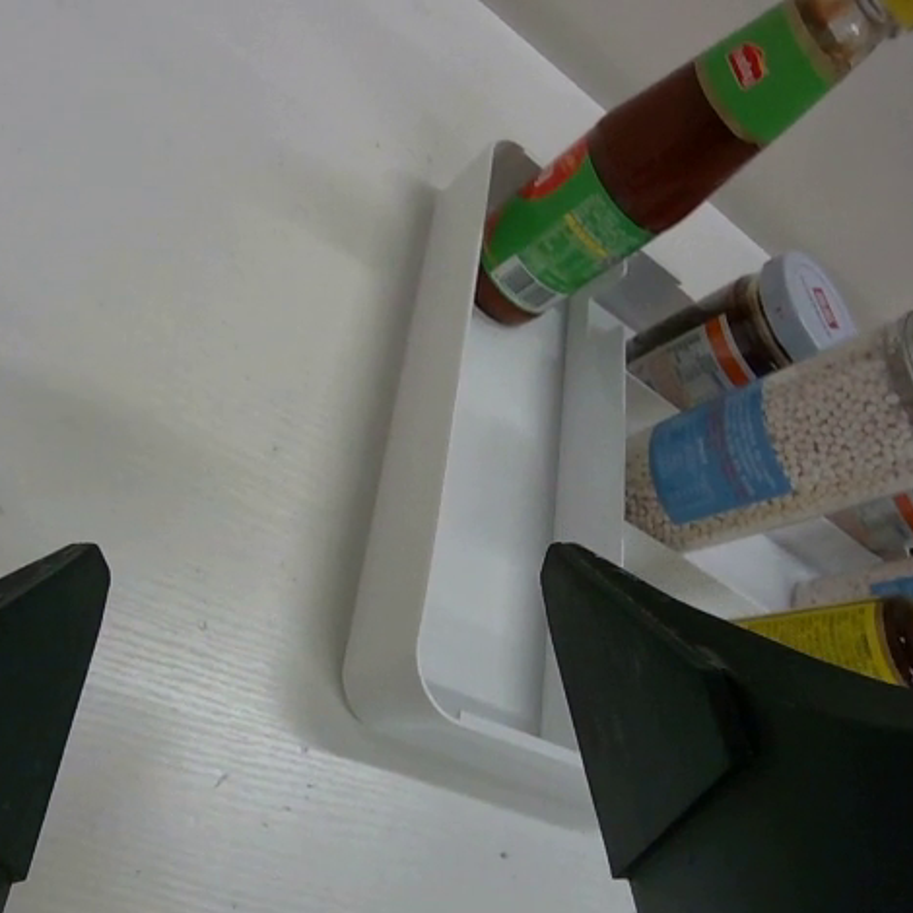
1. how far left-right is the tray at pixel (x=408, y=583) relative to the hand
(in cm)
2.5 centimeters right
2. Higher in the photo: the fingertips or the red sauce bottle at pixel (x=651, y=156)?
the red sauce bottle at pixel (x=651, y=156)
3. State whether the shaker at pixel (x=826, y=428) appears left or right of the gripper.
right
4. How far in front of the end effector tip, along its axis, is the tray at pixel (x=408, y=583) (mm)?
around 44 millimeters
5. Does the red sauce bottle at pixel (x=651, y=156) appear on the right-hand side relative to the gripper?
yes
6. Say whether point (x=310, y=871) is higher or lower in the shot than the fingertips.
lower
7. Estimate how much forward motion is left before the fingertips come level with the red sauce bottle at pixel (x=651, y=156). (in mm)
around 189 millimeters
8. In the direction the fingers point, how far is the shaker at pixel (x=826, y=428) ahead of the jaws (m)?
around 0.098 meters
